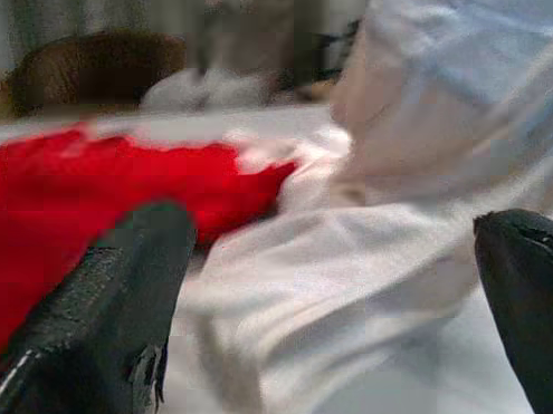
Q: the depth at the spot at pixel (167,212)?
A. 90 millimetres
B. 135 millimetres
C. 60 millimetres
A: A
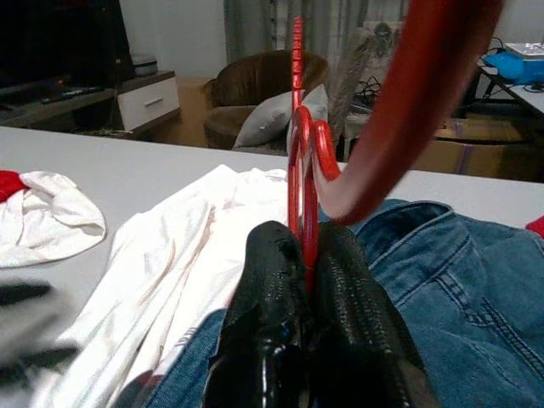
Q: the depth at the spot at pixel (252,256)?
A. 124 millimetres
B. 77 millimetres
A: B
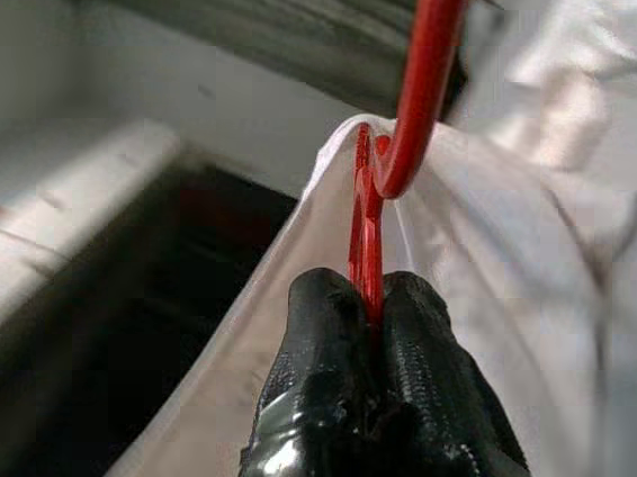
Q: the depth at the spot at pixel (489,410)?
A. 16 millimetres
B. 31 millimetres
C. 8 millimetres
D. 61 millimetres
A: D
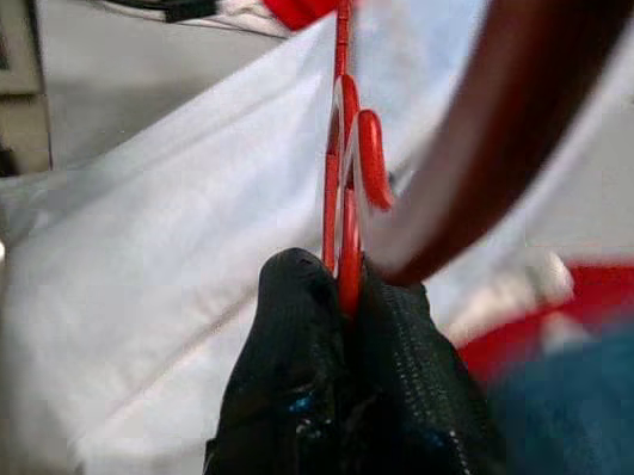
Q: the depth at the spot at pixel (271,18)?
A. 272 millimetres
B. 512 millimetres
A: B
